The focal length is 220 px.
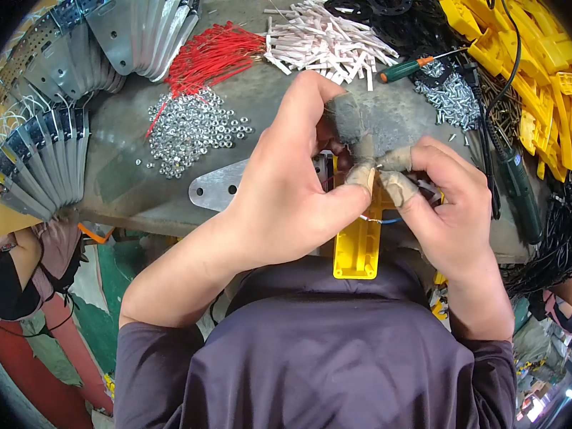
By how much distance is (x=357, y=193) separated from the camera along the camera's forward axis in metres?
0.121

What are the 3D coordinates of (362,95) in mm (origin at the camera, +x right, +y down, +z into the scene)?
(80, -127, 198)

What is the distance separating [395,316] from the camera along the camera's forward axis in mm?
170

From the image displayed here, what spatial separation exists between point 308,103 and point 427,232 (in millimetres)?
110

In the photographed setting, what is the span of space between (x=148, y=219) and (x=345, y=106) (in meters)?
0.238

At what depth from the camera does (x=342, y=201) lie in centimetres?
12.1

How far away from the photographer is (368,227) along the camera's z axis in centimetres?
20.6

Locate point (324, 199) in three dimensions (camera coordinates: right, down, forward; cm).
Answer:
(2.1, -0.8, 12.1)

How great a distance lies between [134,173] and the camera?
0.707ft

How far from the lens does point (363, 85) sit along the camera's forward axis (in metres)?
0.196

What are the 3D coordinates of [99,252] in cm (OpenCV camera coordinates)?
(-130.7, 24.6, 110.7)

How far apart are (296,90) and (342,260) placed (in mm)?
171

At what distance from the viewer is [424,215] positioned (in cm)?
12.4

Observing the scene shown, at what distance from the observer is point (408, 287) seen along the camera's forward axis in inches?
10.06

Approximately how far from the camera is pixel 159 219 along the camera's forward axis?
8.87 inches

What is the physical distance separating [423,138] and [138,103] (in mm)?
302

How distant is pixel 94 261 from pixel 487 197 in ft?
6.095
